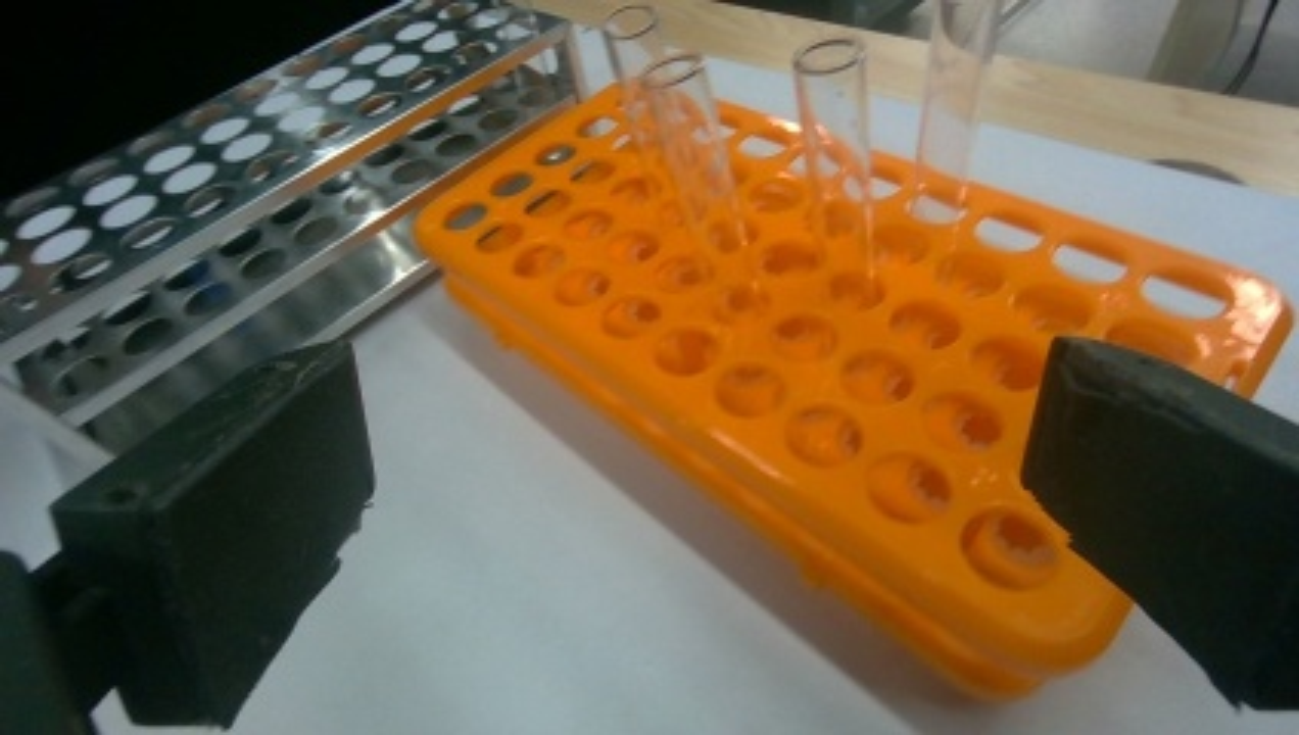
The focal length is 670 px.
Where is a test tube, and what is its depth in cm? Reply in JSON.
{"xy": [963, 38], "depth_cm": 15.6}
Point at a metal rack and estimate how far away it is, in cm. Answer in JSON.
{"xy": [240, 258], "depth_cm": 25.9}
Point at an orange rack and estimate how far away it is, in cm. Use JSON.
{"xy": [837, 408], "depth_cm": 16.3}
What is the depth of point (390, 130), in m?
0.25
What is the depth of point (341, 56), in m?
0.30
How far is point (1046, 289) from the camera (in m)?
0.18
